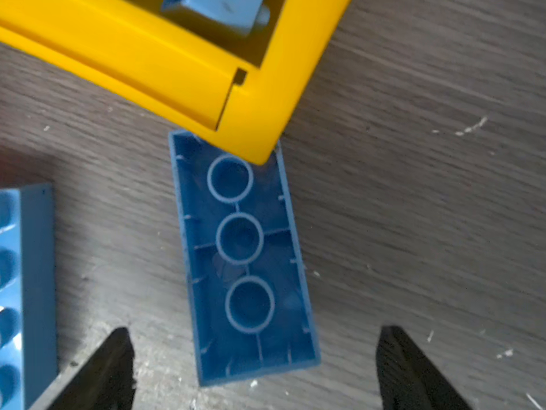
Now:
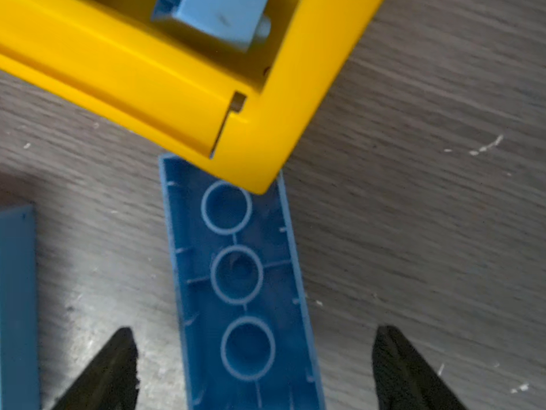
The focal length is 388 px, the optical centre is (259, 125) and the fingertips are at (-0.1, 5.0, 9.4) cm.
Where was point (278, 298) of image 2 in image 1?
[278, 263]
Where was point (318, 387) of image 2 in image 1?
[314, 339]
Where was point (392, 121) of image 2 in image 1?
[384, 104]
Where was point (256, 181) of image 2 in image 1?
[257, 151]
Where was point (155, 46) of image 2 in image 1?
[166, 30]
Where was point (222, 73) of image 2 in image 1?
[225, 53]
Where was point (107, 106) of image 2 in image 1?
[123, 85]
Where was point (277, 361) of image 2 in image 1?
[276, 315]
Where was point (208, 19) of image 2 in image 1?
[213, 6]
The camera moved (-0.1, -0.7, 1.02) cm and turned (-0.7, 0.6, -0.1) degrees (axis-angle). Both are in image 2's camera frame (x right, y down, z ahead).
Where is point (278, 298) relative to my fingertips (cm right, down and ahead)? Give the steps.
In image 1: (278, 263)
Lens distortion: small
Corrected for the turn = (278, 263) rotated by (0.7, -0.6, 0.1) degrees = (274, 258)
Shift in y = 258 − 298 = -40 px
Pixels from centre = 258 − 125 = 133 px
Depth = (focal length × move down − pixels from centre × move ahead) / shift = (388 × (-0.7) − 133 × 1.02) / (-40) = (-271.6 − 135.66) / (-40) = -407.26 / (-40) = 10.2 cm
Right of the camera ≈ 0.5 cm
Down from the camera ≈ 4.3 cm
Offset = (right, down, depth) − fingertips = (0.5, 4.3, 10.2) − (-0.1, 5.0, 9.4) = (0.6, -0.7, 0.8) cm
Would the fingertips close on that exact spot? maybe
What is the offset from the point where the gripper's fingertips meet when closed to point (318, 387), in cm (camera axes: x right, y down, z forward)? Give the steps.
In image 1: (314, 339)
Lens distortion: small
Corrected for the turn = (314, 339) rotated by (0.7, -0.6, 0.1) degrees = (309, 333)
Shift in y = 333 − 387 = -54 px
Pixels from centre = 333 − 125 = 208 px
Depth = (focal length × move down − pixels from centre × move ahead) / shift = (388 × (-0.7) − 208 × 1.02) / (-54) = (-271.6 − 212.16) / (-54) = -483.76 / (-54) = 9.0 cm
Right of the camera ≈ 1.4 cm
Down from the camera ≈ 5.7 cm
Offset = (right, down, depth) − fingertips = (1.4, 5.7, 9.0) − (-0.1, 5.0, 9.4) = (1.5, 0.7, -0.4) cm
Would the fingertips close on that exact spot? yes
